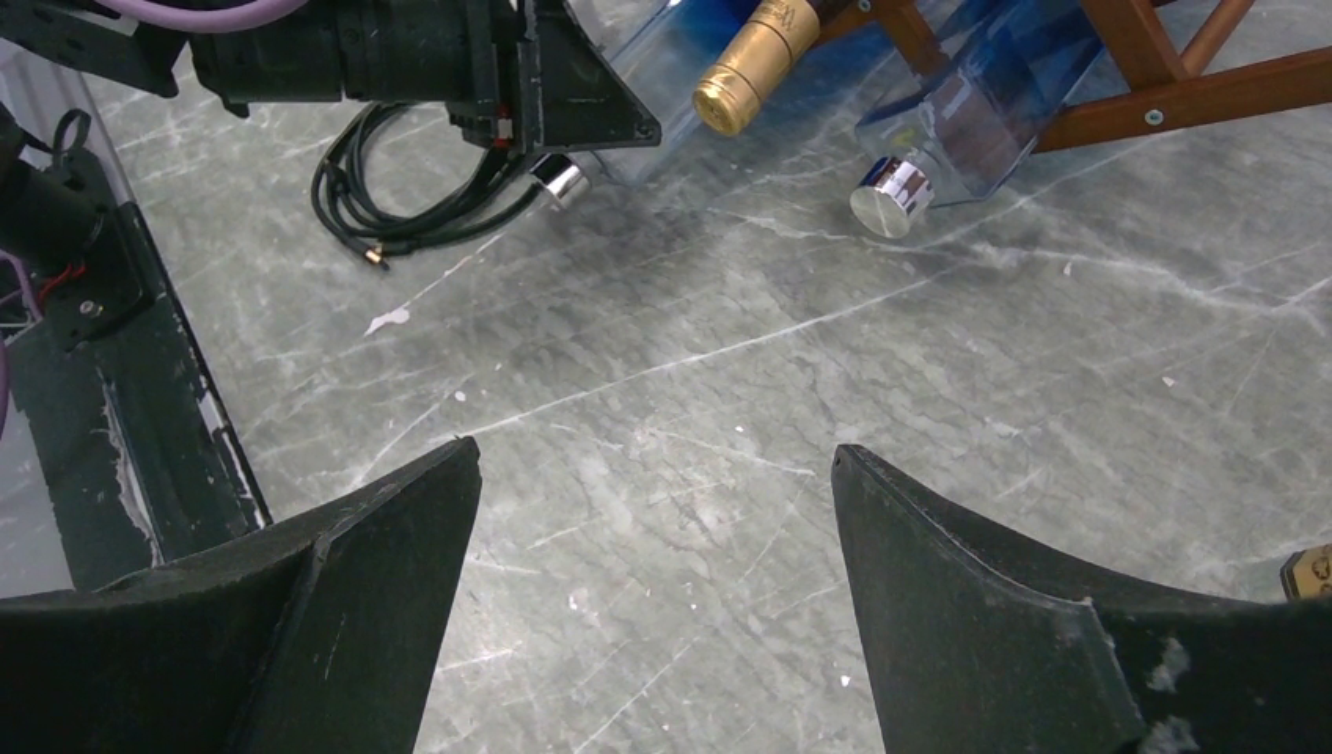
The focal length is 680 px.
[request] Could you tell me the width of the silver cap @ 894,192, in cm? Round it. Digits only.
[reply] 3
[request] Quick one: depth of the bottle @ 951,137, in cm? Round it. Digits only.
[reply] 32
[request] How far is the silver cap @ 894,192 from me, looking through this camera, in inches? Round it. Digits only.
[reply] 13
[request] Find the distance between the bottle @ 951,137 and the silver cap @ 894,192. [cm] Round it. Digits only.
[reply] 4
